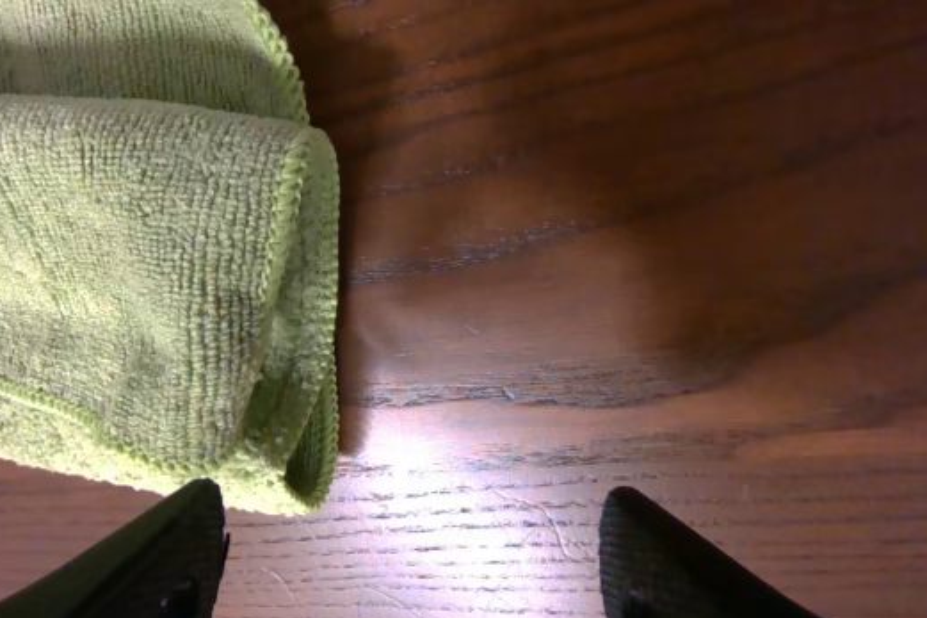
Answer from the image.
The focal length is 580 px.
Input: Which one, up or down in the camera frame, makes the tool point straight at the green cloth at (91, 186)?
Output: Up
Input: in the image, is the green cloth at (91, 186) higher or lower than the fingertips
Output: Higher
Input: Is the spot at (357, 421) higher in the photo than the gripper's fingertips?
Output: Yes
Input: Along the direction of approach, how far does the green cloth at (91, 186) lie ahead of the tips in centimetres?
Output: 3.4 centimetres
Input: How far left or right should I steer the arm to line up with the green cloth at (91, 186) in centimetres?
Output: Left by 5.8 centimetres
